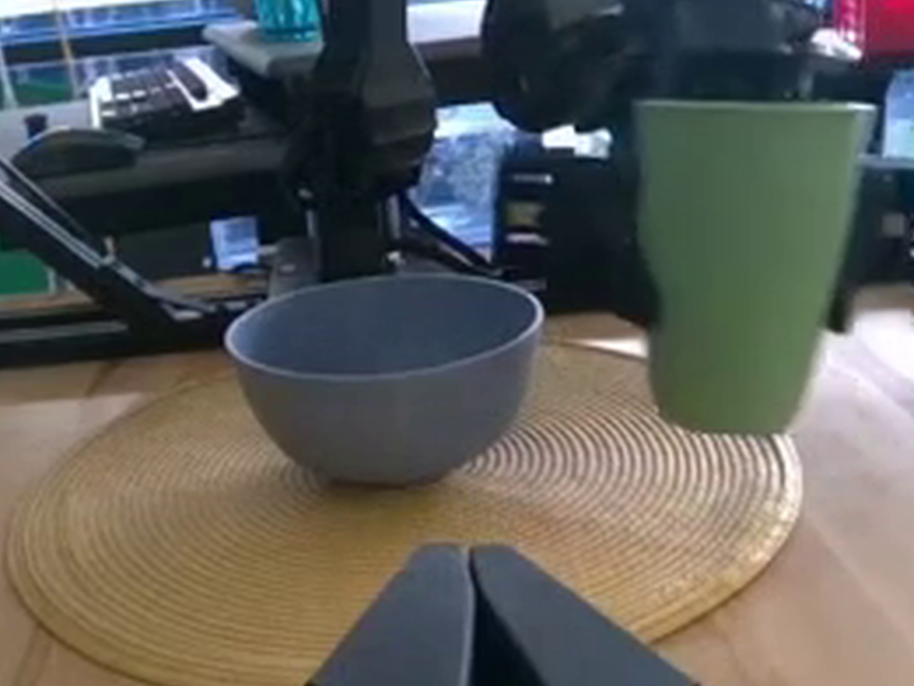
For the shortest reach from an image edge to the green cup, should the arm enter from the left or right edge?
right
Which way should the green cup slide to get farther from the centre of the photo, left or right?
right
